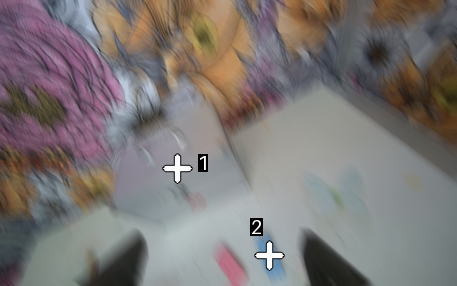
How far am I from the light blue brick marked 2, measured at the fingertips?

Around 0.25 m.

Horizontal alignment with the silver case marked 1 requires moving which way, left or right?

Left.

